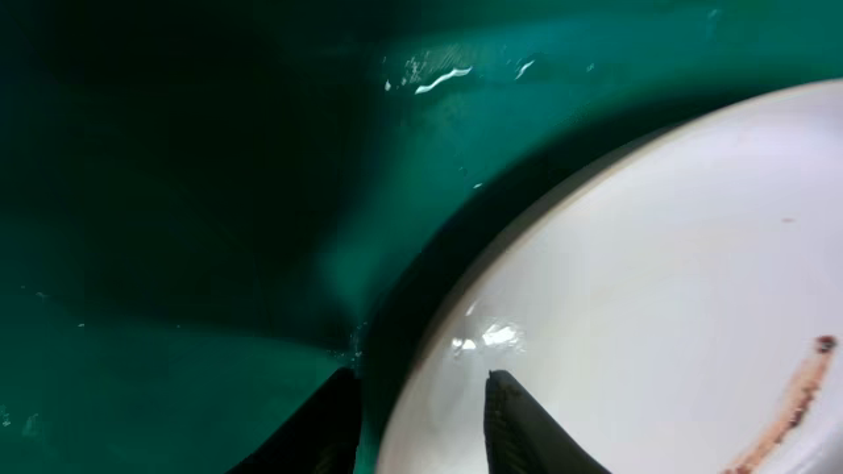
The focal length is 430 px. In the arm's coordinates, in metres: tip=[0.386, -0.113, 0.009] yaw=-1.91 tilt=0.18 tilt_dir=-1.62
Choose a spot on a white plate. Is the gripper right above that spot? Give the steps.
White plate: at (632, 263)
Spot straight below the gripper: (415, 369)
Offset right in the image ≈ 0.055 m
Offset up in the image ≈ 0.022 m
Image right, in the arm's axes = (cos(yaw), sin(yaw)) = (cos(-1.91), sin(-1.91)) = (-0.333, -0.943)
Image up, in the arm's axes = (-sin(yaw), cos(yaw)) = (0.943, -0.333)
Move = offset right * image right + offset up * image up = 0.055 * (-0.333, -0.943) + 0.022 * (0.943, -0.333) = (0.002, -0.059) m
New position = tip + move = (0.386, -0.113) + (0.002, -0.059) = (0.388, -0.172) m
Distance to move = sqrt(0.002^2 + (-0.059)^2) = 0.059 m
Lined up (within 0.02 m)? 0.059 >= 0.02, so no
